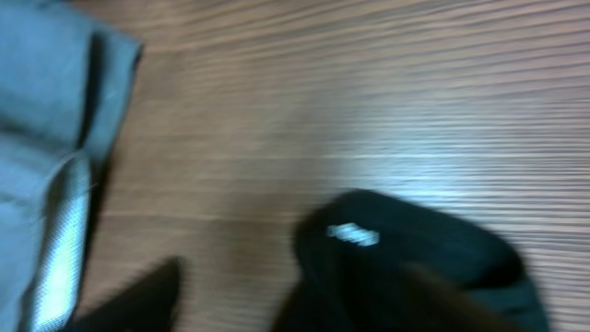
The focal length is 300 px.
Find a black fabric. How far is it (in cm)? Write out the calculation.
Pixel: (353, 295)
Opposite edges: (299, 261), (522, 261)
Span in pixels = 522 − 299 = 223 px
Actual span ≈ 13.1 cm
Depth = focal length × actual span ÷ span in pixels = 300 × 13.1 ÷ 223 = 17.6 cm
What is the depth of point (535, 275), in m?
0.173
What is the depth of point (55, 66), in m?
0.179
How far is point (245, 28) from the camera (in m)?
0.213
